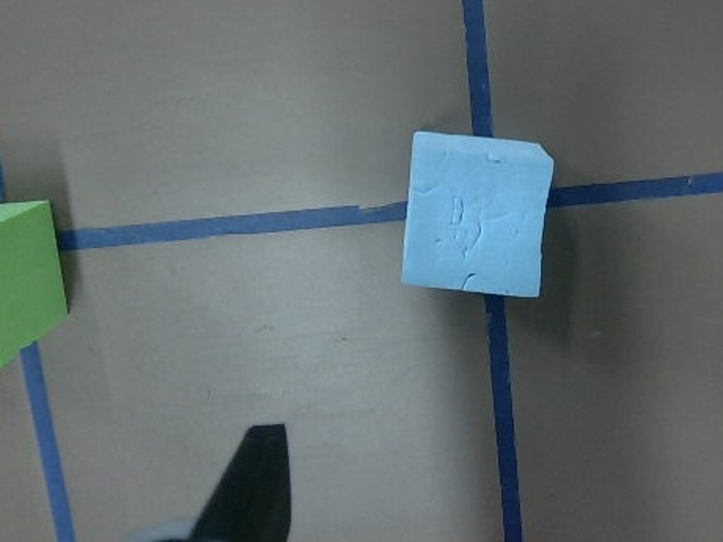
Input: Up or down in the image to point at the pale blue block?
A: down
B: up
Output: B
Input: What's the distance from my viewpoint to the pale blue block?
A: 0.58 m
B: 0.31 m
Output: B
